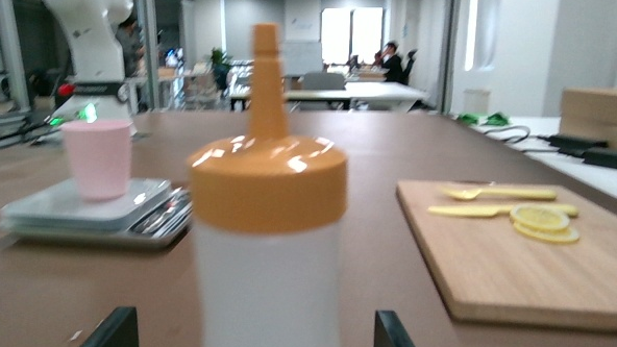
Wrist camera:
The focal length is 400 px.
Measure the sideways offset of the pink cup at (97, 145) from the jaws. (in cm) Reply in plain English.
Measured left/right from the fingertips, the pink cup at (97, 145) sits 19.1 cm left.
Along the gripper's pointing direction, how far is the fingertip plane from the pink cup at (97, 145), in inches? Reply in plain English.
The remaining forward travel before the fingers are even with the pink cup at (97, 145) is 11.1 in.
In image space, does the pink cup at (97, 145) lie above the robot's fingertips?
Yes.
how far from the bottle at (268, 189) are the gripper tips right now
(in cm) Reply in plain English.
The bottle at (268, 189) sits 7.7 cm from the gripper's fingertips.
